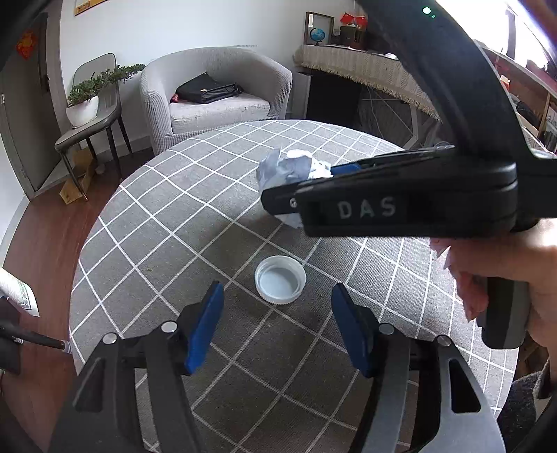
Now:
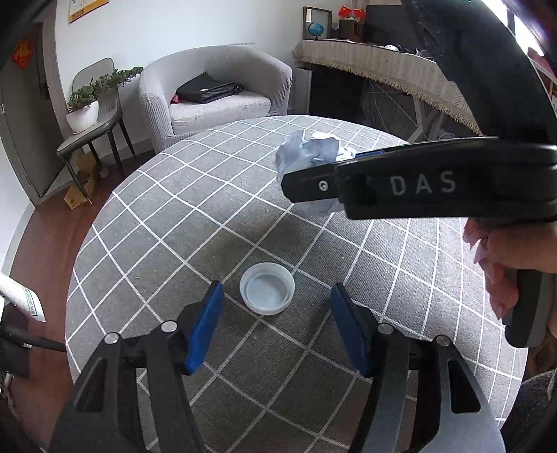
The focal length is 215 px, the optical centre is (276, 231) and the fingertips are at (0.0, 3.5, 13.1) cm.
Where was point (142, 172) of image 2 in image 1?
[150, 167]
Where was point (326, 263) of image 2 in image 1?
[332, 258]
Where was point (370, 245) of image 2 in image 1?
[371, 243]
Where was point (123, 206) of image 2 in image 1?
[132, 199]
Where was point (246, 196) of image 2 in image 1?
[256, 195]
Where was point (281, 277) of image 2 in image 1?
[292, 270]
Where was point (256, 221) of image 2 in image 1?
[266, 218]
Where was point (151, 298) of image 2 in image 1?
[164, 288]
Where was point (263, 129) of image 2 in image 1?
[267, 132]
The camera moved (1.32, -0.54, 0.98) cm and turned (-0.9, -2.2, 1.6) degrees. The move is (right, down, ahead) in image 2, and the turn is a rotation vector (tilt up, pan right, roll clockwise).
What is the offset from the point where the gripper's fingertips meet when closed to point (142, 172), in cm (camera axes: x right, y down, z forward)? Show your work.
In image 1: (150, 167)
Lens distortion: too large to triangulate
Depth by eye ≈ 20.1 cm
Right of the camera ≈ -15.1 cm
Down from the camera ≈ -6.6 cm
Offset = (right, down, depth) - fingertips = (-15.1, -6.6, 20.1) - (0.0, 3.5, 13.1) = (-15.1, -10.1, 7.0) cm
Between the fingers? no
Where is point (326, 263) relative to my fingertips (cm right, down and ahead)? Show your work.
In image 1: (332, 258)
Lens distortion: small
With the camera's turn undone = (332, 258) rotated by (0.9, 2.2, -1.6) degrees = (341, 253)
Shift in x = 341 - 326 = 15 px
Pixels from centre = 341 - 276 = 65 px
Depth = (focal length · move right - pixels from centre · move ahead) / shift = (215 · 1.32 - 65 · 0.98) / 15 = (283.8 - 63.7) / 15 = 220.1 / 15 = 14.7 cm
Right of the camera = (x - centre x) · depth / focal length = (326 - 276) · 14.7 / 215 = 3.4 cm
Down from the camera = (y - centre y) · depth / focal length = (263 - 231) · 14.7 / 215 = 2.2 cm
Offset = (right, down, depth) - fingertips = (3.4, 2.2, 14.7) - (0.0, 3.5, 13.1) = (3.4, -1.3, 1.6) cm
Between the fingers? no
